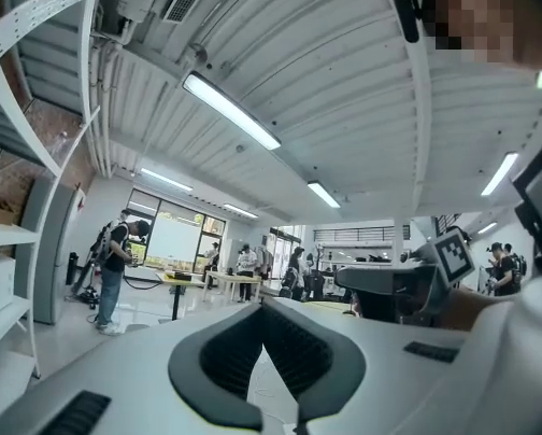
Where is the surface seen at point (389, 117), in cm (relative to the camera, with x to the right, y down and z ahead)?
(144.7, -120.1, 156.3)

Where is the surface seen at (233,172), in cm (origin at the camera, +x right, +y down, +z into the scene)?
(-77.0, -94.3, 328.4)

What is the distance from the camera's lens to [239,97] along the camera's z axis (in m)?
1.60

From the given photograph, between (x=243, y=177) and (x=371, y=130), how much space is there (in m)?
2.51

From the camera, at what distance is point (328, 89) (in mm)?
1420

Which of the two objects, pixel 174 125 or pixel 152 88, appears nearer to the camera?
pixel 152 88

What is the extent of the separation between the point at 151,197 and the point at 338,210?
558.8 cm

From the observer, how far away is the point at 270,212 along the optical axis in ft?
16.20

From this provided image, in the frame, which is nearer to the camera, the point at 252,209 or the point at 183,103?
the point at 183,103

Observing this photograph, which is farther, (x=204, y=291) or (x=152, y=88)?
(x=204, y=291)

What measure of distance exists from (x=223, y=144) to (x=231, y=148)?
0.15 meters

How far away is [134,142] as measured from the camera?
2.26 metres

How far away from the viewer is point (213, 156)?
9.125ft

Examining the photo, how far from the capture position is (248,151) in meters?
2.58

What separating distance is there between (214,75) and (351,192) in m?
3.32

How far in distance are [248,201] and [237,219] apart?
129.3cm

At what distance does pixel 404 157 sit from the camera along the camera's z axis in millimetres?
2118

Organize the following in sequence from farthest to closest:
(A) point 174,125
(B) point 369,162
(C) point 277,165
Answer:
(C) point 277,165, (B) point 369,162, (A) point 174,125

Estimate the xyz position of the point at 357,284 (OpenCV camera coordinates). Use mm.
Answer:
(110, 84, 184)

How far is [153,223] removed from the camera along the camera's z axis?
13.867 feet

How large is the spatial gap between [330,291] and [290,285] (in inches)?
50.56

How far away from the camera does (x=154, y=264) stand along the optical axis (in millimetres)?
4117

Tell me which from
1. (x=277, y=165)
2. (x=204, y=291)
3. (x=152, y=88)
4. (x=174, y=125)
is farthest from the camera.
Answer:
(x=204, y=291)
